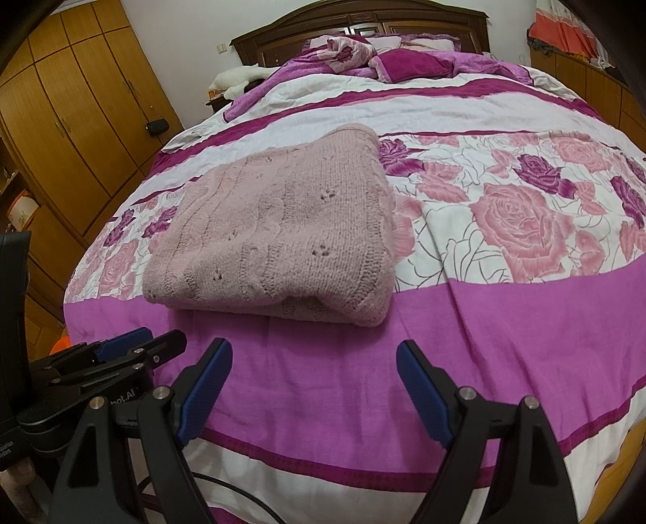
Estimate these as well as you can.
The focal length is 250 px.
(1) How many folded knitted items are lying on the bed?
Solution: There is one folded knitted item on the bed.
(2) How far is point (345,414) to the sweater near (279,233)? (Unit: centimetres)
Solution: approx. 12.7 centimetres
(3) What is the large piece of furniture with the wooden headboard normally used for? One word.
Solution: Sleeping
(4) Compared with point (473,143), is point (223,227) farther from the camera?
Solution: no
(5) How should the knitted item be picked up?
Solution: Gently, without snagging the knit.
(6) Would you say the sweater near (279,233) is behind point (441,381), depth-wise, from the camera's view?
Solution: yes
